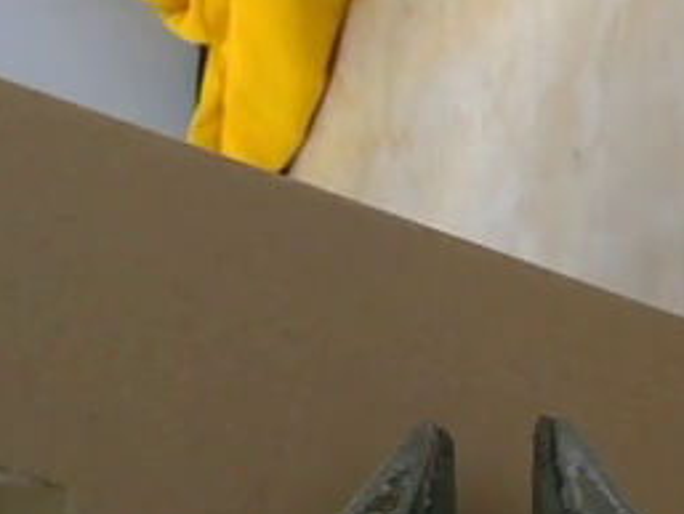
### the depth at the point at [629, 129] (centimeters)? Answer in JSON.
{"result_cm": 30.5}

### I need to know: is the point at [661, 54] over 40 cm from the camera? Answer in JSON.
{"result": false}

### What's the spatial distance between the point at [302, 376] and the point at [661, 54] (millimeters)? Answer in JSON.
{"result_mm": 178}

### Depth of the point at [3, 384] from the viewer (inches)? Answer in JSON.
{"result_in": 5.6}

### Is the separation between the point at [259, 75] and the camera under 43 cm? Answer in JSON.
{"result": false}

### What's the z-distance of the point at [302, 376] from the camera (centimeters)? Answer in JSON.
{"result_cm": 15.2}

